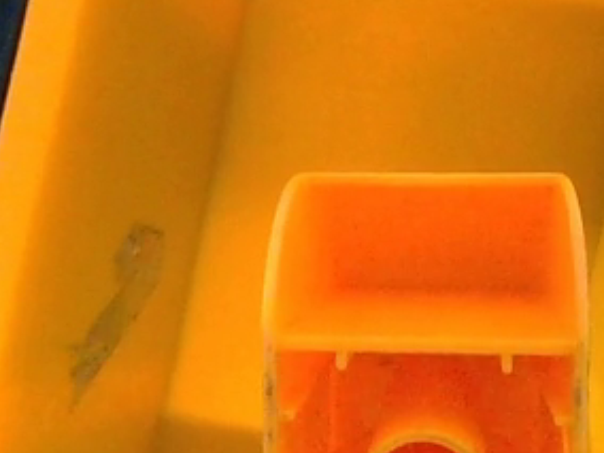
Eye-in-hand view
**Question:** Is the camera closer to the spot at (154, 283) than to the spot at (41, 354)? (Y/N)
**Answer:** N.

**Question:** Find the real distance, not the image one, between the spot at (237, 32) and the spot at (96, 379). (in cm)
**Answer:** 9.2 centimetres.

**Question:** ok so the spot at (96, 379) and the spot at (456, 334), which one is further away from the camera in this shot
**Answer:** The spot at (96, 379).

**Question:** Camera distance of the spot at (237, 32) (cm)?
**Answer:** 21.1 centimetres.

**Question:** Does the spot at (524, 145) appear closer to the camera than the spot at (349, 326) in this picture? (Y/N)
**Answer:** N.

